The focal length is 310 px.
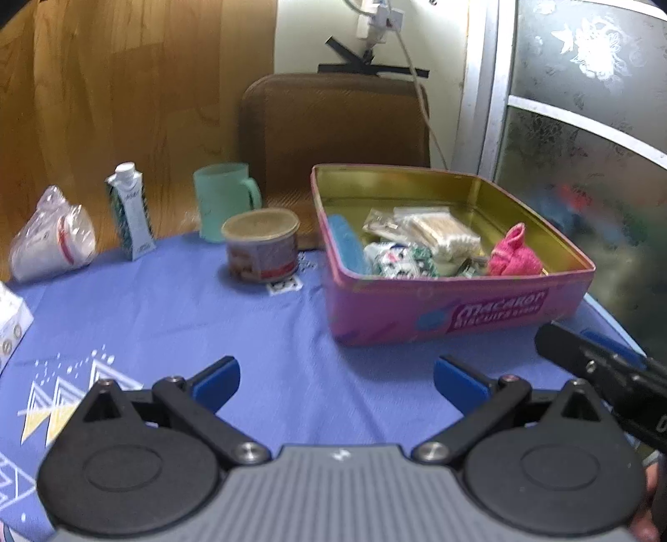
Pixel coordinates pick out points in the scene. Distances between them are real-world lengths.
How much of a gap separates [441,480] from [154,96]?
52.6cm

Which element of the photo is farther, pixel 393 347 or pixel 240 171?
pixel 240 171

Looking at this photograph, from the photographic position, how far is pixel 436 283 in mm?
221

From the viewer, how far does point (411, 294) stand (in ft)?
0.74

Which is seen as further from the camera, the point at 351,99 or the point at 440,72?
the point at 440,72

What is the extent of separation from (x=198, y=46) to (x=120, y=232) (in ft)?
0.97

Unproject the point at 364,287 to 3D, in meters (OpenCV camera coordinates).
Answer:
(0.016, 0.001, 0.219)

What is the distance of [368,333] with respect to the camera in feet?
0.81

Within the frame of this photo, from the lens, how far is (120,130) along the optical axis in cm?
34.0

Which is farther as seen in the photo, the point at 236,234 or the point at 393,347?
the point at 236,234

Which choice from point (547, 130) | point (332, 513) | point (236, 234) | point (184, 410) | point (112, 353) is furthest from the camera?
point (547, 130)

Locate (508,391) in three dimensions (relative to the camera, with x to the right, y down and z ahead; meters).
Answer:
(0.050, 0.032, 0.080)

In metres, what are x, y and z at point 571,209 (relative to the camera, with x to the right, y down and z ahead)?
(0.428, -0.143, 0.450)

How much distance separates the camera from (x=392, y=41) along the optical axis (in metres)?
0.43

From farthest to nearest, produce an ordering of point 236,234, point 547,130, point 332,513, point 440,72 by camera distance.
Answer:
1. point 440,72
2. point 547,130
3. point 236,234
4. point 332,513

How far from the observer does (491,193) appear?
0.46 m

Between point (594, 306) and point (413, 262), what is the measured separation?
0.28m

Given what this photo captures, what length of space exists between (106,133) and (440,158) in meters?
0.65

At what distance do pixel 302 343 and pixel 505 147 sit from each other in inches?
23.39

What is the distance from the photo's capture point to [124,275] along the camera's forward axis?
323 mm

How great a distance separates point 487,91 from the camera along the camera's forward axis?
514mm

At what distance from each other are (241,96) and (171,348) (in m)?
0.39

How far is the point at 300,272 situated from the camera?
0.34m
